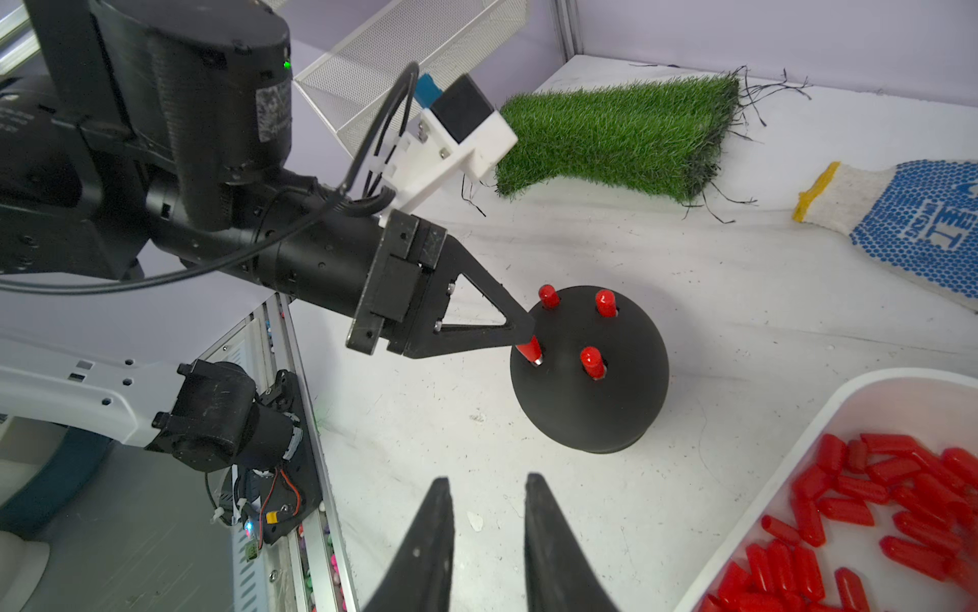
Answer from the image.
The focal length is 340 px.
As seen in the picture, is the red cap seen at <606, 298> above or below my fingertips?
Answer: above
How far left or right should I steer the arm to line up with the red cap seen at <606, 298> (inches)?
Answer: right by 3.1
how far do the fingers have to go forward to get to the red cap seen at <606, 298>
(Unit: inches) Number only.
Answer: 5.4
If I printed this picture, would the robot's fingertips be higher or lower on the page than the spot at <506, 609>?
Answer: higher
